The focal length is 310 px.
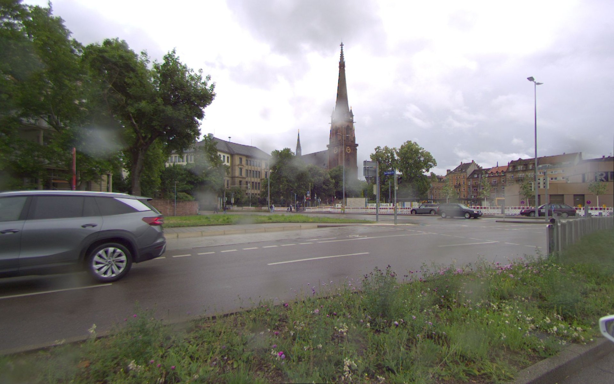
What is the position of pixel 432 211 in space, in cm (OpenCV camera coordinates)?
(1455, 198, 3719)

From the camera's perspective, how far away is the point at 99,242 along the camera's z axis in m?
5.66

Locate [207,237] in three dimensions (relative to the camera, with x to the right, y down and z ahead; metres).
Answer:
(-4.56, 1.87, 14.10)

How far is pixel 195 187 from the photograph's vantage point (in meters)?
56.8

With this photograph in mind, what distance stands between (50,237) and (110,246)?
2.91ft

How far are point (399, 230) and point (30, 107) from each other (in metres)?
40.6

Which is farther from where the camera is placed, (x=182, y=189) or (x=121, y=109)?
(x=182, y=189)

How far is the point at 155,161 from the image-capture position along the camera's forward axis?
116 feet

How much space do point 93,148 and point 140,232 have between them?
29266 mm

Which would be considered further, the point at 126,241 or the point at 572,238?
the point at 572,238

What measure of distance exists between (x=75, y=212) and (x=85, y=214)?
149 mm

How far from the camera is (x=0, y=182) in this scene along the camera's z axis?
25371 millimetres

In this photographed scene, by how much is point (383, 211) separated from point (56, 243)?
151 ft

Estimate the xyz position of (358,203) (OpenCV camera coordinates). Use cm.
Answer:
(985, 168, 6299)

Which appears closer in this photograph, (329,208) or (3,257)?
(3,257)

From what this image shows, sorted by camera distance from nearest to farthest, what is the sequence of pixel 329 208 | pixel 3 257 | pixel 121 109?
pixel 3 257
pixel 121 109
pixel 329 208

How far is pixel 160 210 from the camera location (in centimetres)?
645

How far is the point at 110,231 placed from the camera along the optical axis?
5775mm

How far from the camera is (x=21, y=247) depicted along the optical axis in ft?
16.7

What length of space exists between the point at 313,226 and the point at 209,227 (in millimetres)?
5298

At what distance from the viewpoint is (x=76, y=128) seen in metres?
27.2

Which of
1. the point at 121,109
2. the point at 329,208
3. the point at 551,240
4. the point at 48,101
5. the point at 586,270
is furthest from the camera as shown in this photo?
the point at 329,208

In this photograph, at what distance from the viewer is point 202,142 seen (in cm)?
6485
